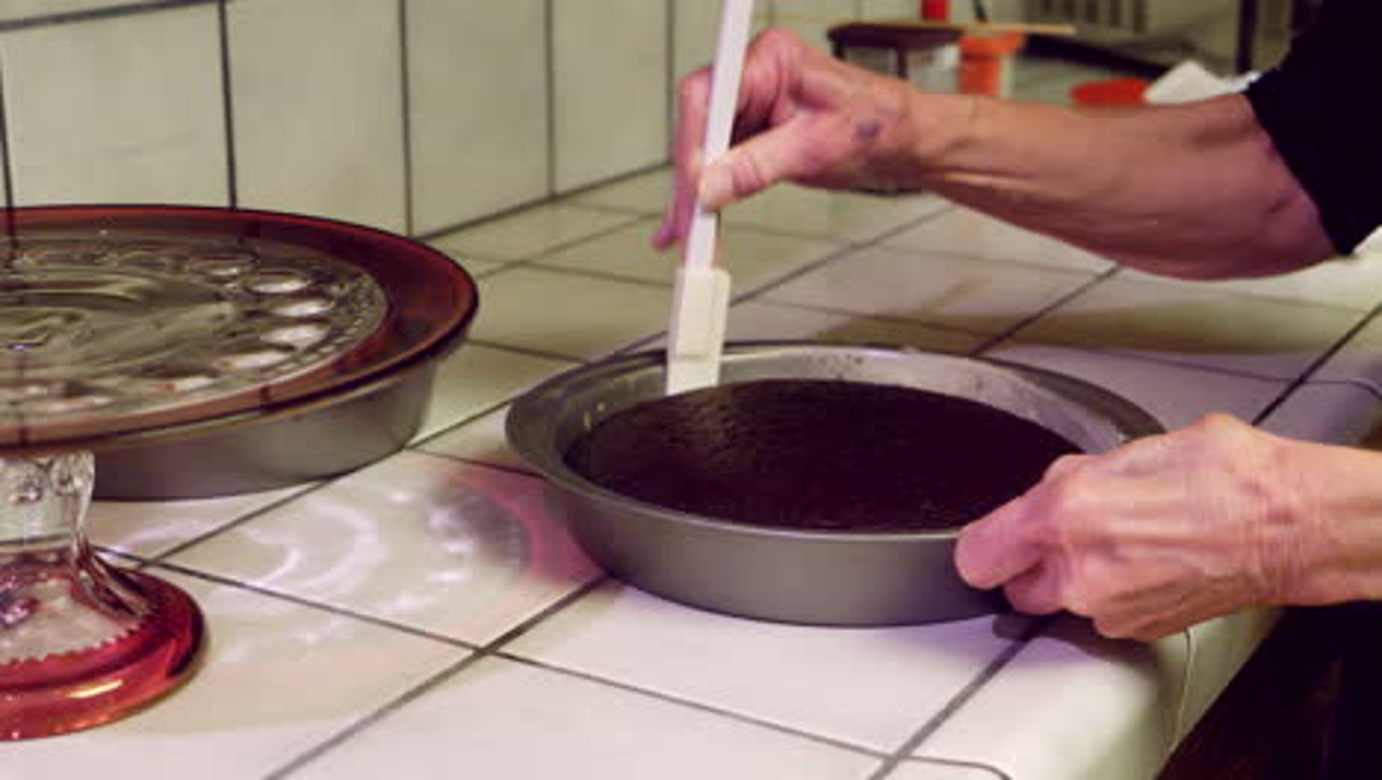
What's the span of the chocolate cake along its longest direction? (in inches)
In real life, the chocolate cake is about 7.9 inches long.
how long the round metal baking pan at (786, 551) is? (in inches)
The longest visible dimension of the round metal baking pan at (786, 551) is 9.0 inches.
